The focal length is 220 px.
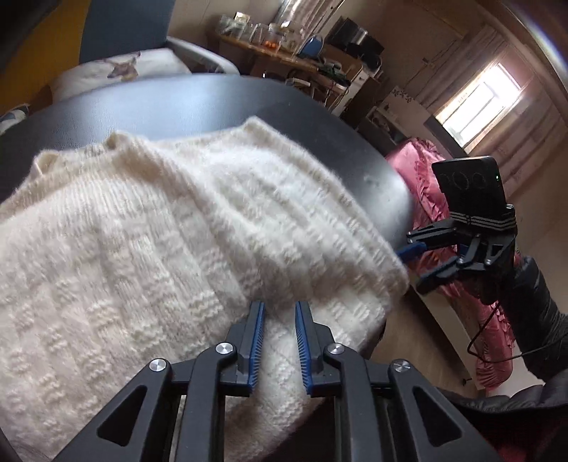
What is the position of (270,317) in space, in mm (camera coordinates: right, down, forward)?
(-5, 44, 131)

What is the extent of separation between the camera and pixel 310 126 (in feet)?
1.303

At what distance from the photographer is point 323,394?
6.6 cm

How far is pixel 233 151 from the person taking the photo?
0.194m

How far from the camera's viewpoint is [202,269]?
12.1cm

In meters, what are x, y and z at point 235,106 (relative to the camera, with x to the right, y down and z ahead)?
(-0.074, -0.240, 0.314)

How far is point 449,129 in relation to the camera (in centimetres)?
175.7

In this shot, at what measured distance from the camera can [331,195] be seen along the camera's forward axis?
0.205m

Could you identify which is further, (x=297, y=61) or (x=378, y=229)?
(x=297, y=61)

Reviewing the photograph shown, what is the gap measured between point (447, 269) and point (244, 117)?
341 millimetres

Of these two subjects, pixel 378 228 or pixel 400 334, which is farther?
pixel 400 334

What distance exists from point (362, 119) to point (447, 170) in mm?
2625

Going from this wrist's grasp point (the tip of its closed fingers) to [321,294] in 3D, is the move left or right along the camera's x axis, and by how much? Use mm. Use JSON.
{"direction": "right", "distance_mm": 31}

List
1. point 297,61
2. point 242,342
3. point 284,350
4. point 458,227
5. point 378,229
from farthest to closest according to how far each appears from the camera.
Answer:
point 297,61 → point 378,229 → point 458,227 → point 284,350 → point 242,342

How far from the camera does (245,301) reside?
126mm

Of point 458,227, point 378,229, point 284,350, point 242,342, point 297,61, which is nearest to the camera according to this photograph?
point 242,342

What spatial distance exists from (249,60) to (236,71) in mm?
605

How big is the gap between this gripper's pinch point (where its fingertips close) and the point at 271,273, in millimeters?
19

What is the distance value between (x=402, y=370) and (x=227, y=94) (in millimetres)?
450

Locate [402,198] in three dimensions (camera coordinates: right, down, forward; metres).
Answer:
(0.281, -0.110, 0.434)

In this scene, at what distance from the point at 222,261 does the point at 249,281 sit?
0.020 metres

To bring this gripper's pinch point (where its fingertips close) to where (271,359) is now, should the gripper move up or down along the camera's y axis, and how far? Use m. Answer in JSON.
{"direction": "down", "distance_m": 0.031}

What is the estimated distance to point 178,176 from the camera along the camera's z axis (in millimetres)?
134

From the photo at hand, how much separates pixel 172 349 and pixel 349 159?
422 mm

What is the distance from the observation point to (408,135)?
6.809 feet

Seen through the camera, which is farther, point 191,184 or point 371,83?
point 371,83

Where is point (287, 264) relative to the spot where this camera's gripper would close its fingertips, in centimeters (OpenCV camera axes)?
(0.5, -2.3, 1.1)
